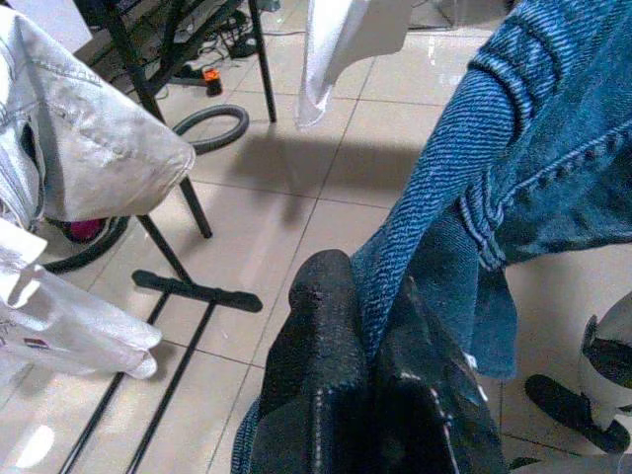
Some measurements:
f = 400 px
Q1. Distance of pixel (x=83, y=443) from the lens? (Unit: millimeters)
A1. 835 millimeters

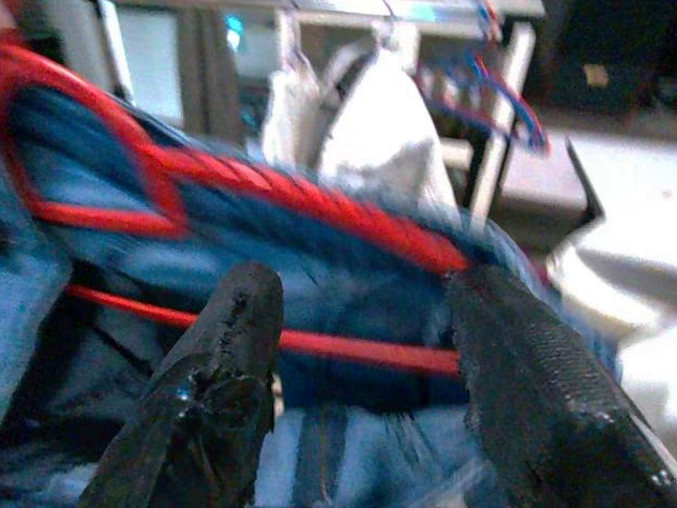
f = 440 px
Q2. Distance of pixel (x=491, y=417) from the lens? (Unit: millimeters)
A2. 74 millimeters

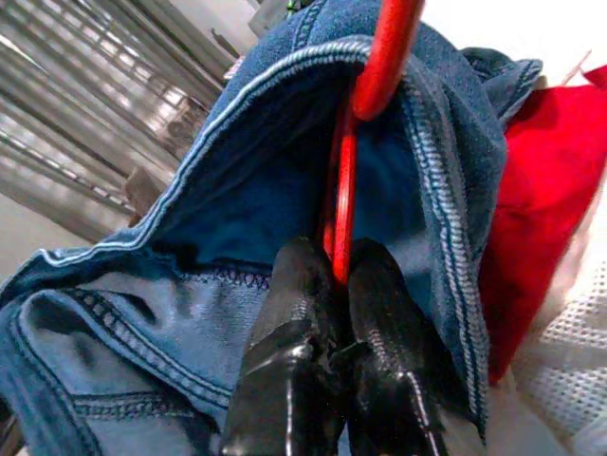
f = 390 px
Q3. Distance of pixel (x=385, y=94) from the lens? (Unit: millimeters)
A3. 63 millimeters

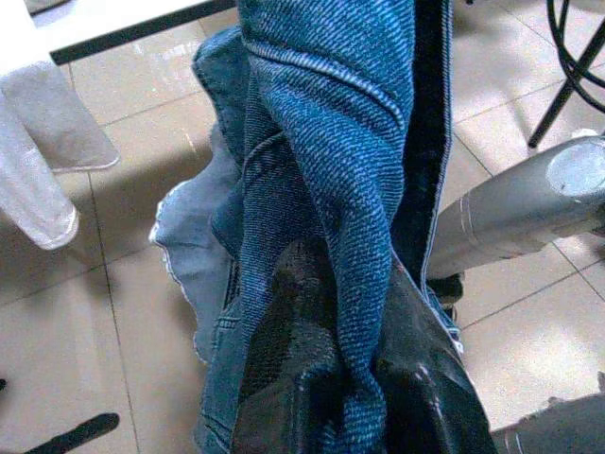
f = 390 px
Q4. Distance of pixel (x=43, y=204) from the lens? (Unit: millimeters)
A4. 446 millimeters

